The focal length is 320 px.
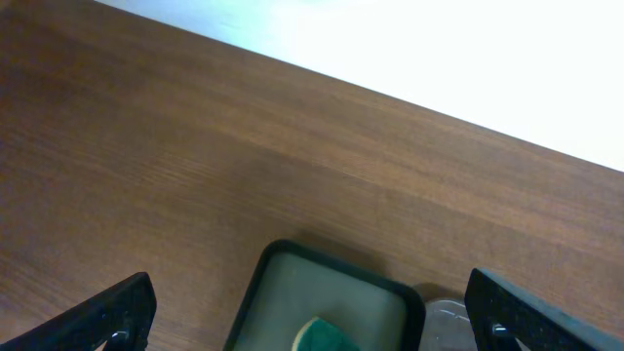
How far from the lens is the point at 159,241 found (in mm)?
379

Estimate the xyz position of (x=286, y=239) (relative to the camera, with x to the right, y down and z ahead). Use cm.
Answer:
(-3.3, 7.9, 39.6)

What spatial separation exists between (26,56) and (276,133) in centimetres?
38.4

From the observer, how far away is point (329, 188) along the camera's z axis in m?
0.428

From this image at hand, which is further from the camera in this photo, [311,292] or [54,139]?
[54,139]

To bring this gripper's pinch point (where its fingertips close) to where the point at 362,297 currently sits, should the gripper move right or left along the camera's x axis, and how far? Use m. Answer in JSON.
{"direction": "right", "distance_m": 0.059}

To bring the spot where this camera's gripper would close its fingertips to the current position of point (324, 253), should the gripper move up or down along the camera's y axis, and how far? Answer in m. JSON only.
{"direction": "down", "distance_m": 0.055}

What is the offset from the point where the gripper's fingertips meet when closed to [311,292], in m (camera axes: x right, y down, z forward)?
(-0.001, 0.102, 0.274)

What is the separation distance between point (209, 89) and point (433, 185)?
354mm

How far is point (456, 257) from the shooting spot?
0.409 metres

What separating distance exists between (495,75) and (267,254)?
36.8 centimetres

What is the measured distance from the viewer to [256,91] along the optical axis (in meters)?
0.476

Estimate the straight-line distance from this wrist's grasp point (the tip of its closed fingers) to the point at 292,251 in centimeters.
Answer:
29.3

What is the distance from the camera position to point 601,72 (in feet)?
1.180

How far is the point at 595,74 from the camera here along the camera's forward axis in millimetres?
364

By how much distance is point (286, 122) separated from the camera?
46.0cm

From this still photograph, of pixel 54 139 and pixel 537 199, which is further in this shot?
pixel 537 199

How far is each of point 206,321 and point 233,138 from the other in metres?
0.232

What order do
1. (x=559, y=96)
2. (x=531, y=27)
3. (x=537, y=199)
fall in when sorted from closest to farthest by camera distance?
(x=531, y=27) < (x=559, y=96) < (x=537, y=199)

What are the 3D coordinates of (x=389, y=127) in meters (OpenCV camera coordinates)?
(0.115, -0.073, 0.475)

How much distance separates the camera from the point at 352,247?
15.77 inches

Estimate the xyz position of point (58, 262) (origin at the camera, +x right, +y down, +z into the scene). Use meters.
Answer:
(-0.292, 0.099, 0.358)

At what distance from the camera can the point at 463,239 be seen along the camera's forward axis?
41.9 cm

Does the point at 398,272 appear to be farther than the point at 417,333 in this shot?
Yes

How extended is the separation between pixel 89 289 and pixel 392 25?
471 millimetres

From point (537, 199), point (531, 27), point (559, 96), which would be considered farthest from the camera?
point (537, 199)

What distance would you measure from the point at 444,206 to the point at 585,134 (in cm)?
23.1
